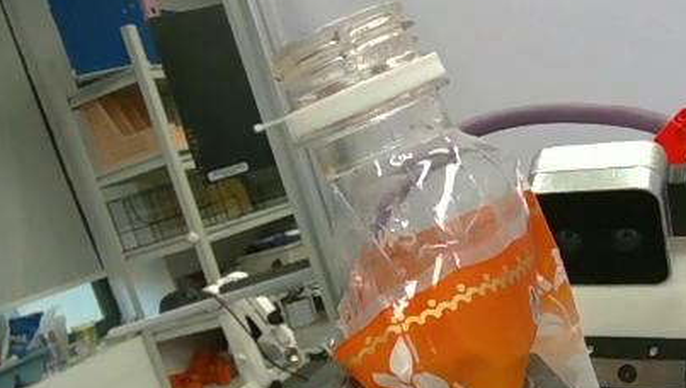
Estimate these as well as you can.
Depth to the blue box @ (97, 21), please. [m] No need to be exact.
Roughly 3.15 metres from the viewpoint.
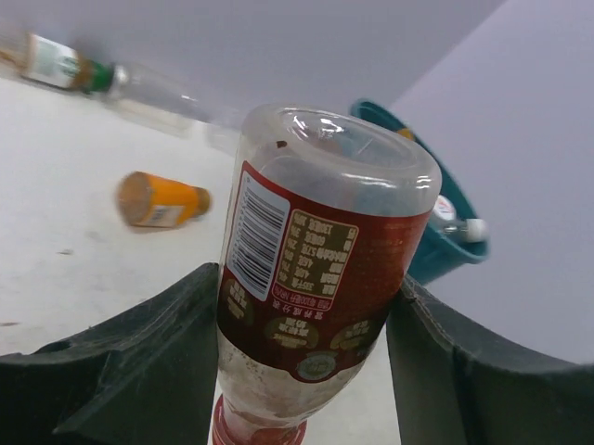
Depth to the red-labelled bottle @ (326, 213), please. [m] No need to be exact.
Roughly 0.09 metres from the viewpoint.
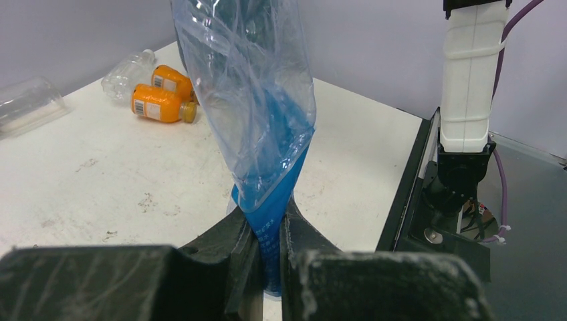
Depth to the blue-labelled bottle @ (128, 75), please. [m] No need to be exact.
Roughly 0.64 metres from the viewpoint.
